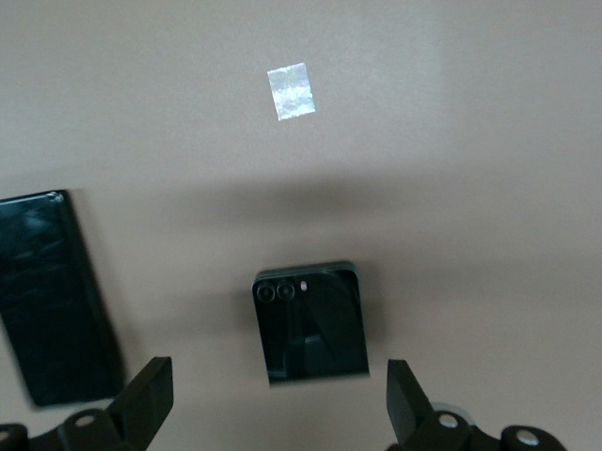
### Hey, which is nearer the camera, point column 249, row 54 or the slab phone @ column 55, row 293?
point column 249, row 54

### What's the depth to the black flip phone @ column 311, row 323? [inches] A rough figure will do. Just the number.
9

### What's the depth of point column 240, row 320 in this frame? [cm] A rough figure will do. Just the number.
26

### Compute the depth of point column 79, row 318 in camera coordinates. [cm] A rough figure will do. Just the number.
26

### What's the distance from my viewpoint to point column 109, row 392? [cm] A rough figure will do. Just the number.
27

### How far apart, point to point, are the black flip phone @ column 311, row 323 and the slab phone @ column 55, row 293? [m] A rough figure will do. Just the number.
0.18

